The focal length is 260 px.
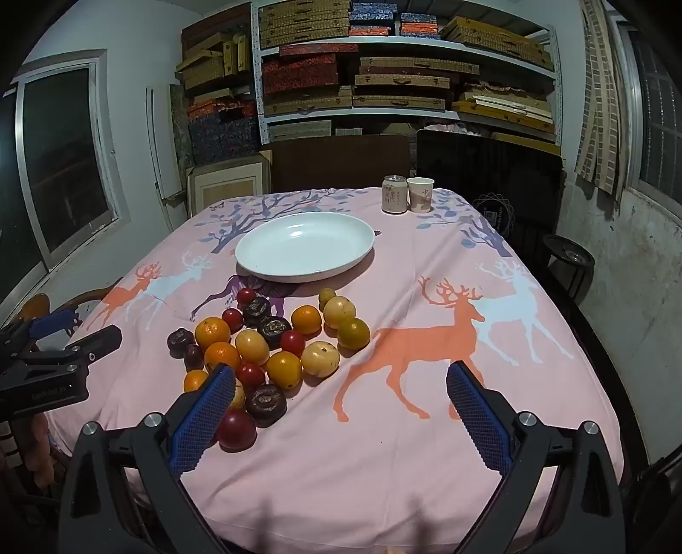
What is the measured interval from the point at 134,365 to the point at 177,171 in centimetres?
171.8

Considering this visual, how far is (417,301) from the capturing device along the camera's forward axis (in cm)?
35.8

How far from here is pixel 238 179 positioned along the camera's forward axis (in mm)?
1449

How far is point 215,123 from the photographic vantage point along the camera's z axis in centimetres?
138.1

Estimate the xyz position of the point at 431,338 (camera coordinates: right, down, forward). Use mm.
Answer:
(108, 58, 304)

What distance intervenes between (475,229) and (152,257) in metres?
0.762

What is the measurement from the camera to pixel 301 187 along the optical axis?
1.502 m

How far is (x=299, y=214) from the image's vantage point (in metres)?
0.567

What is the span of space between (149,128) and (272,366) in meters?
1.773

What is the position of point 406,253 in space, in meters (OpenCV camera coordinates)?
(0.117, -0.069, 0.472)

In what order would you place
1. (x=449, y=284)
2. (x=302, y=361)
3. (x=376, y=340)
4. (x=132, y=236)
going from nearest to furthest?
(x=302, y=361)
(x=376, y=340)
(x=449, y=284)
(x=132, y=236)

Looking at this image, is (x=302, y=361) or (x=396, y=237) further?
(x=396, y=237)

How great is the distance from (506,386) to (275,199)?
787 millimetres

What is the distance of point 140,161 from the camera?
109.4 cm

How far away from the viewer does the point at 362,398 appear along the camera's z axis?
247mm

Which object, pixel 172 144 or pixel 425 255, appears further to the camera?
pixel 172 144

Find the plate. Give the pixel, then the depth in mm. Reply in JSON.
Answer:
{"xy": [305, 247], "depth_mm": 500}

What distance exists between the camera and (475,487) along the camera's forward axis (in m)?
0.150
